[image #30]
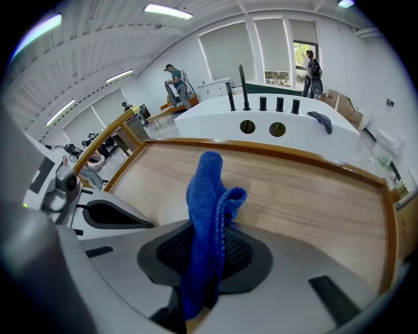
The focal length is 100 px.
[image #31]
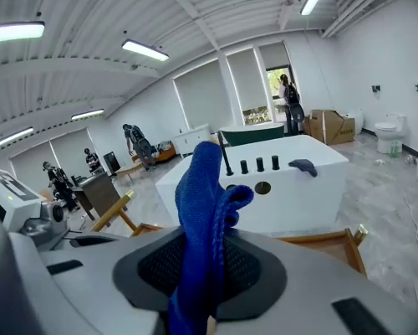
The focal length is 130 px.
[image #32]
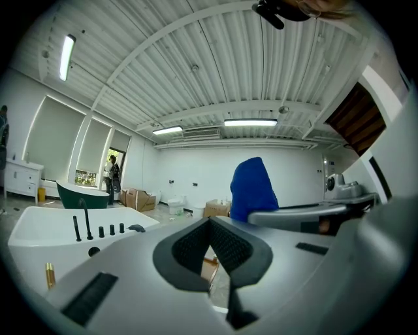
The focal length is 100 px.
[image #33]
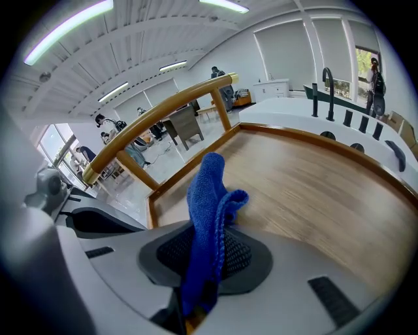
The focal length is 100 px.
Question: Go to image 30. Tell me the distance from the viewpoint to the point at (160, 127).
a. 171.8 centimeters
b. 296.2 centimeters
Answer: b

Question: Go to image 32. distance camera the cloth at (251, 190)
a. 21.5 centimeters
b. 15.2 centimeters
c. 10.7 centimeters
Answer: c

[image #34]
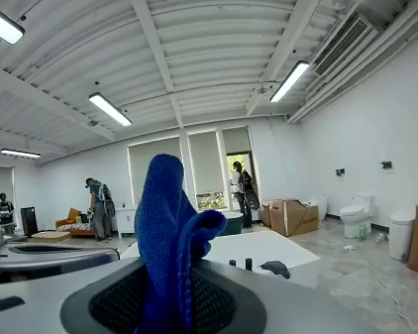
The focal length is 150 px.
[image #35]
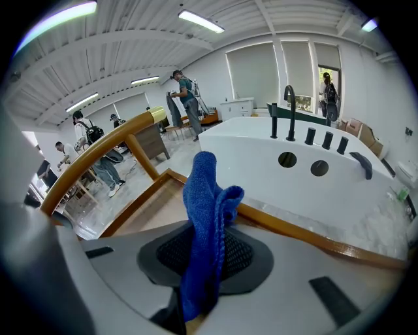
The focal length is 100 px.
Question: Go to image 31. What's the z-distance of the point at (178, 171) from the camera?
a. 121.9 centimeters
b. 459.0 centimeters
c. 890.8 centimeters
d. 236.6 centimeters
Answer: a

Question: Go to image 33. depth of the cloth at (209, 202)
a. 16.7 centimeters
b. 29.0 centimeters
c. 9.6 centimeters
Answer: c

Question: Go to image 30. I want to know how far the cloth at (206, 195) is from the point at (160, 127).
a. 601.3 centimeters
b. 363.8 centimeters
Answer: b

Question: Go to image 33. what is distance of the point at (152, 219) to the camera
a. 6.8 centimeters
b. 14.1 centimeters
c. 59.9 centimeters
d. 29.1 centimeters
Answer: b

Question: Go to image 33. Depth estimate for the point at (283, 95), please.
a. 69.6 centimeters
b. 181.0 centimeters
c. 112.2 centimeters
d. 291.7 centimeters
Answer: b

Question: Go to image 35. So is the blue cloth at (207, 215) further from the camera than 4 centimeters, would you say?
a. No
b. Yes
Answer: b

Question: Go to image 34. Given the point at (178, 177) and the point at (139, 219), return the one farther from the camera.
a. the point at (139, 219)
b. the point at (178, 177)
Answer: b

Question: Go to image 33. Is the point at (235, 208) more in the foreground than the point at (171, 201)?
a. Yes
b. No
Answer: a

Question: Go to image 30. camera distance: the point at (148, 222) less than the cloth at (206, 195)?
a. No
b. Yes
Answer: a

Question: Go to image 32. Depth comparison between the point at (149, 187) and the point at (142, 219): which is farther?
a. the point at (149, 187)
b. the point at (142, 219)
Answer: a

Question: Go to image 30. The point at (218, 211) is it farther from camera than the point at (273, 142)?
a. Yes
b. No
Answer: b

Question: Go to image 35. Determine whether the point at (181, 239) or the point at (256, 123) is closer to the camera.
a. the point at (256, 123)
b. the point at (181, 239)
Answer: b

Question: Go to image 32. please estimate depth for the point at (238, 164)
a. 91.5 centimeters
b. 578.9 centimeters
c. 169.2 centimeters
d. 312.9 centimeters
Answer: d

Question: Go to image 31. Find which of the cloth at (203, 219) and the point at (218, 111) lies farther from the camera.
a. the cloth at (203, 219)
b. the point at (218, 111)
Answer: b

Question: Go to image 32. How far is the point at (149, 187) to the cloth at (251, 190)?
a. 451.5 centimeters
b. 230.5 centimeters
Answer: a

